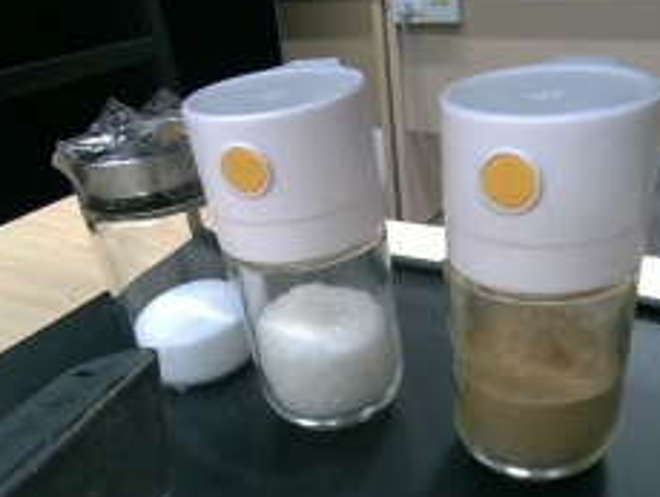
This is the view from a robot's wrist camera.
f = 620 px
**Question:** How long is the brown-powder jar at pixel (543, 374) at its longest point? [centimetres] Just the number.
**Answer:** 13.4

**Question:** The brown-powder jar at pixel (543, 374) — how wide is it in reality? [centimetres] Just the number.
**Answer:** 5.4

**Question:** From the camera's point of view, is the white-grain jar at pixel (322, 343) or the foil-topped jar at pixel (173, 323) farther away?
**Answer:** foil-topped jar

